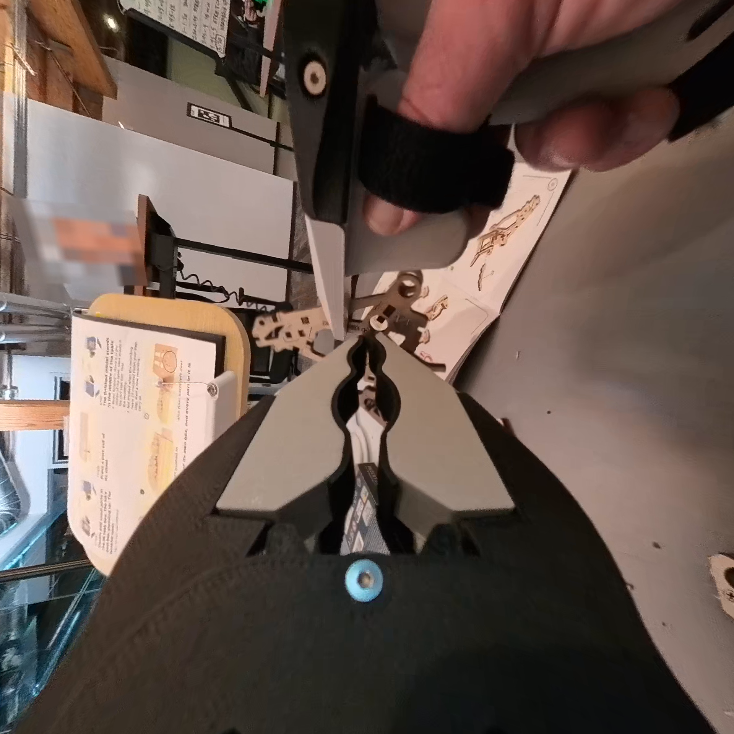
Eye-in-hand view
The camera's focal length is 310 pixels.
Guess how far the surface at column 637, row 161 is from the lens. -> Estimated at 14.3 cm.
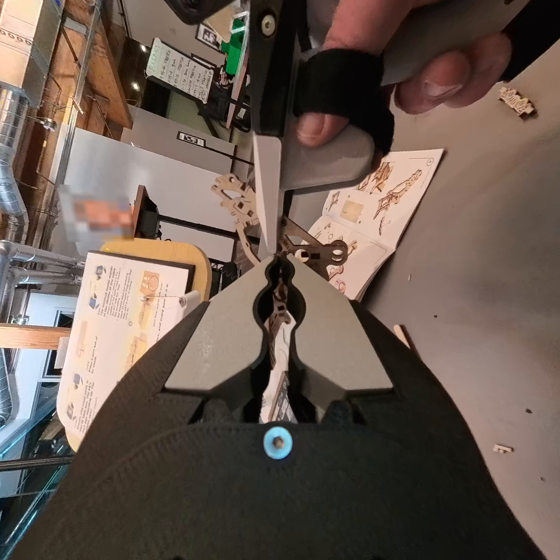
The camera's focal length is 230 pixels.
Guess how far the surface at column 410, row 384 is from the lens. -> Estimated at 6.4 cm.
